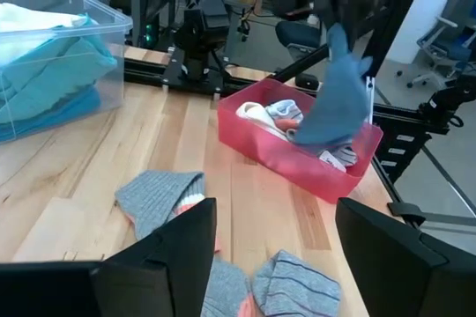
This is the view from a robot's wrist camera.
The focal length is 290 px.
**Question:** Tell me whether the cloth at (294, 291) is left or right of the end effector.
Options: right | left
**Answer:** right

**Question:** Tell me whether the grey sock at (148, 197) is left or right of the end effector.
Options: right | left
**Answer:** left

**Question:** Tell me whether the red tray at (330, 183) is left or right of the end effector.
Options: right | left
**Answer:** right

**Question:** 20 inches forward along the gripper axis — would that still leave it short of the grey sock at (148, 197)?
Options: No | Yes
**Answer:** No

**Question:** How much higher or lower than the tool line is the cloth at (294, 291), as seen by the wrist camera?
Options: down by 6.7 inches | up by 6.7 inches
**Answer:** down by 6.7 inches

